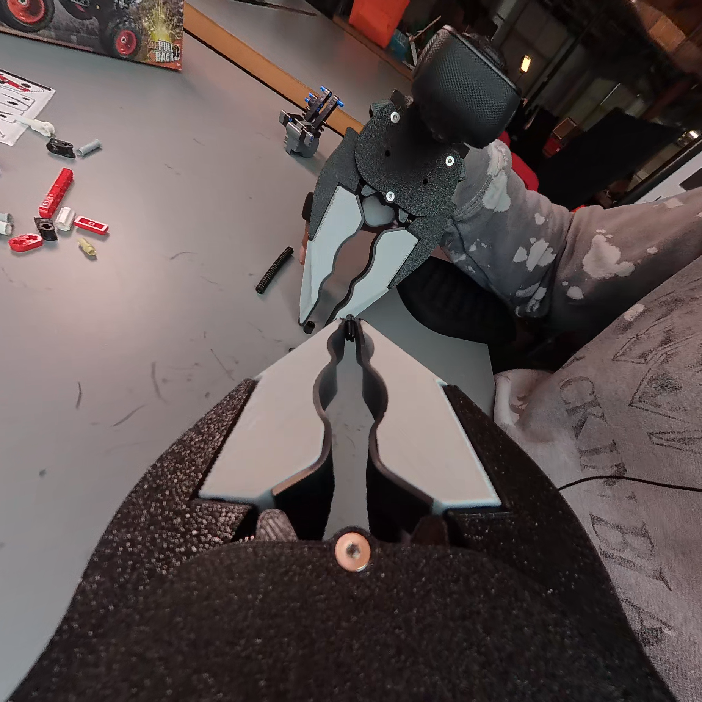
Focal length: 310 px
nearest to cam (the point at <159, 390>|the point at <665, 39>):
point at <159, 390>
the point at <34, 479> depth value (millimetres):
127
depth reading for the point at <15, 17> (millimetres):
282
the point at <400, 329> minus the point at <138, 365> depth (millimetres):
138
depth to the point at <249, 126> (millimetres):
416
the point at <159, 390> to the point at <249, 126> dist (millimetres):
409
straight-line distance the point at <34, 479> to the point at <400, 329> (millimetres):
270
